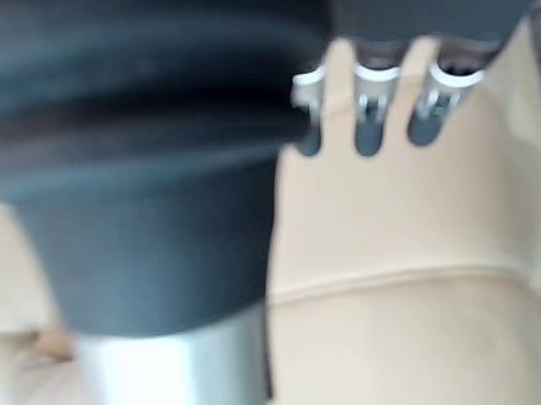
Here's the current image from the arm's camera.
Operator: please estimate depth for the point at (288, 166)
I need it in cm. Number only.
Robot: 43.4
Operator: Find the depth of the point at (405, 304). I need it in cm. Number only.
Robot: 28.0
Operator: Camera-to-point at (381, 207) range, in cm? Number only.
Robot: 32.1
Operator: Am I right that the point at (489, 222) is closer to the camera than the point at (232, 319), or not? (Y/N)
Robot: N
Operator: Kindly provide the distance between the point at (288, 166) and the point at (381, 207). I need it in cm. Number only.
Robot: 14.1
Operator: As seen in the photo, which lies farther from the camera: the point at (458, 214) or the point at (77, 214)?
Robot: point at (458, 214)
